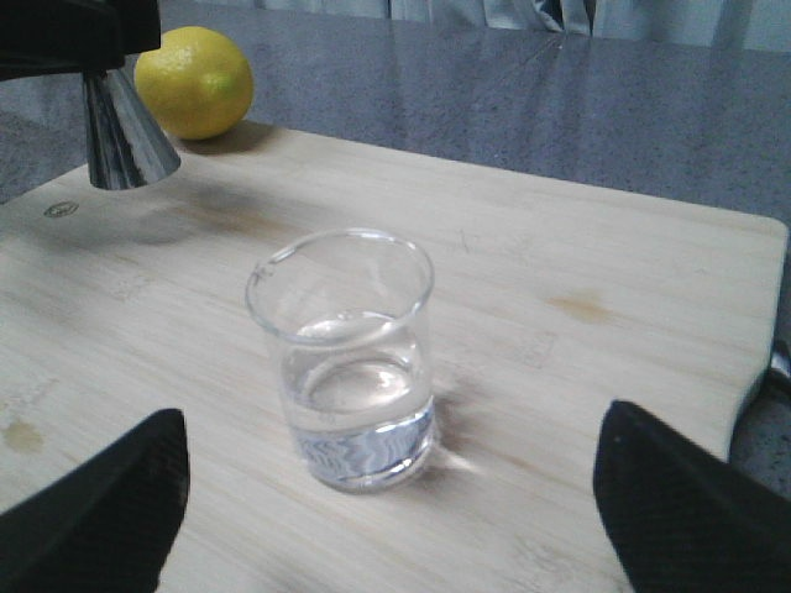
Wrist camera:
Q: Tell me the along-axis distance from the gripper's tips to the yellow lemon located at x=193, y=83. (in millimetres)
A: 265
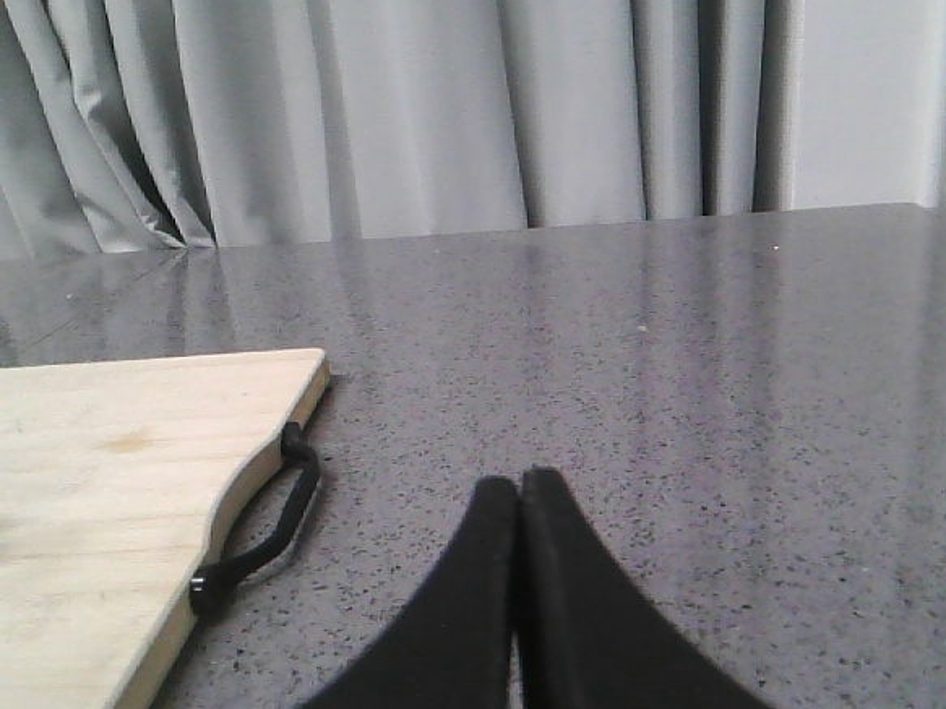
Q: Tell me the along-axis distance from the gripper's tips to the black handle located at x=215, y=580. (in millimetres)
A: 115
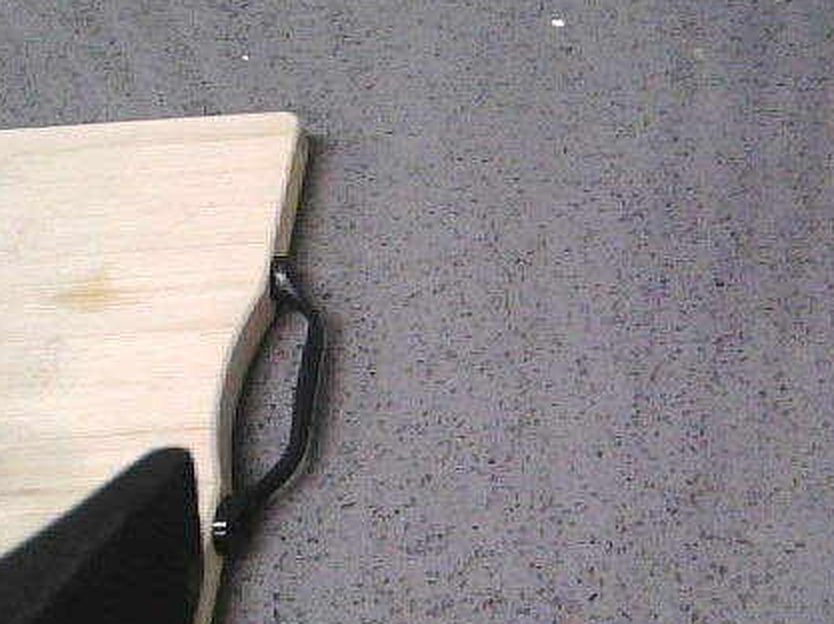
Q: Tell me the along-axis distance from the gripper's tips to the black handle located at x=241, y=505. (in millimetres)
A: 155
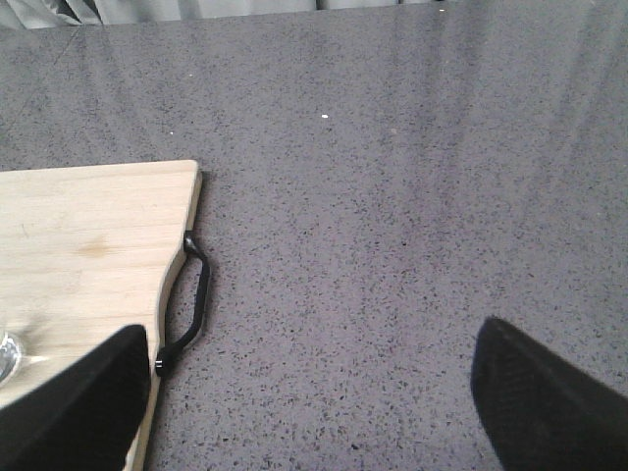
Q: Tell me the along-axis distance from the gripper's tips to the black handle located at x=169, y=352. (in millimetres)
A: 155
